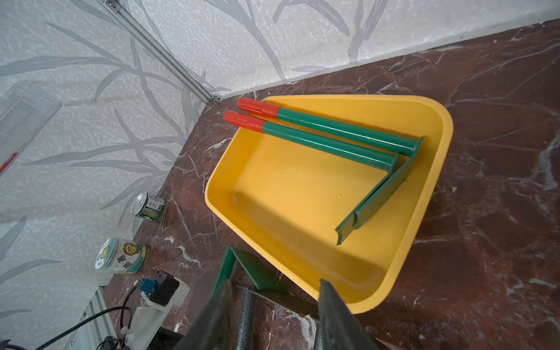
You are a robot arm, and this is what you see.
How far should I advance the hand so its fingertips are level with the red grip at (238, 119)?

34.9 centimetres

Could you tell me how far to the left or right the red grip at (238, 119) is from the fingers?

7.7 centimetres left

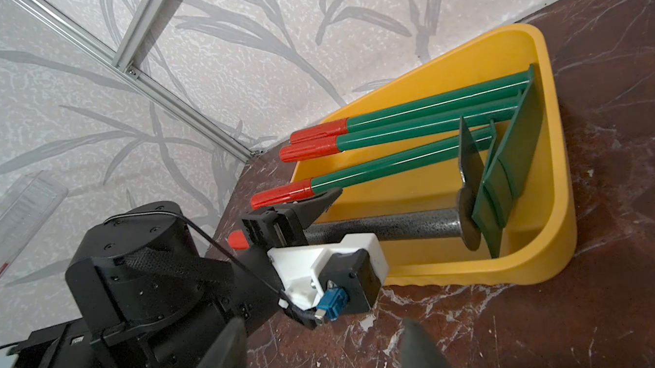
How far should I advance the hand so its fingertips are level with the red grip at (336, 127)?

37.8 centimetres

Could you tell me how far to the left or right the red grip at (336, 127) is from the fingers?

1.9 centimetres right

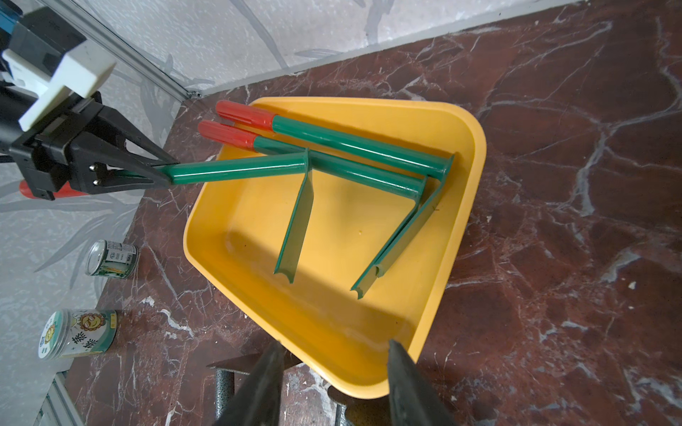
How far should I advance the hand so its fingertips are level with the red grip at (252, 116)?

29.6 centimetres

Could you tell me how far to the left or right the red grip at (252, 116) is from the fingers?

11.7 centimetres left

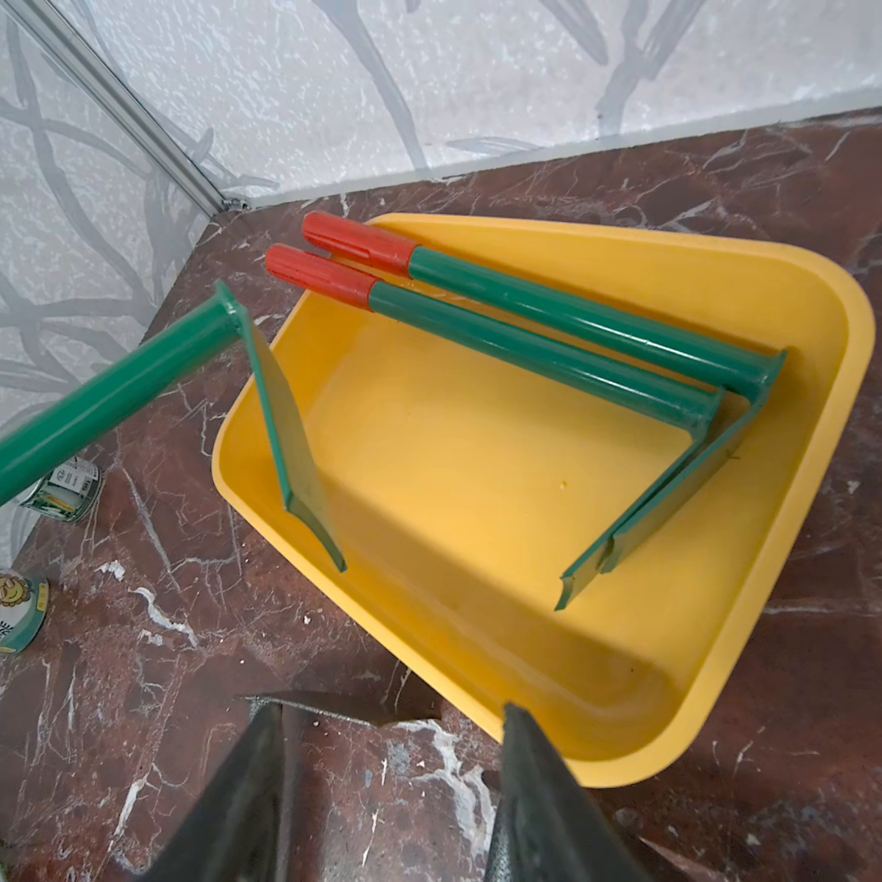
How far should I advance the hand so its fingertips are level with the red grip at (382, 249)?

32.8 centimetres

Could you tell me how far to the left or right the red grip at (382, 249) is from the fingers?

0.8 centimetres left

